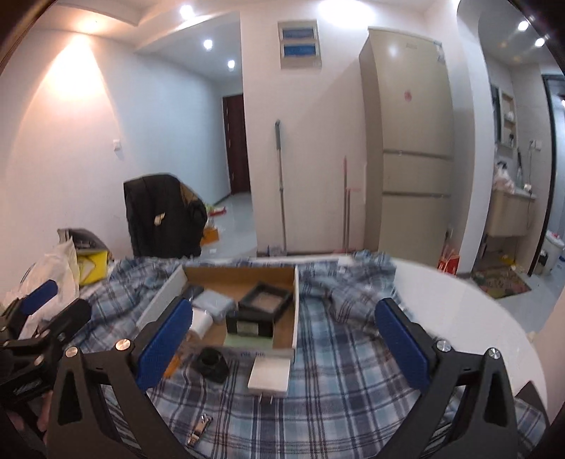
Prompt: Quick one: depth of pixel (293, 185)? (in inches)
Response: 67.5 inches

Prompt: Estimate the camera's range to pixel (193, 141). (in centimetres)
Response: 296.8 centimetres

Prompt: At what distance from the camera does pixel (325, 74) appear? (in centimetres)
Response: 132.5 centimetres

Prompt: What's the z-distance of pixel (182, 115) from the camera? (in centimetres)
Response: 256.8 centimetres

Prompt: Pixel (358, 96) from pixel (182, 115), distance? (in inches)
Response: 97.1 inches

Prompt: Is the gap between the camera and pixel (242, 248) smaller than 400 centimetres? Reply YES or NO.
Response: YES

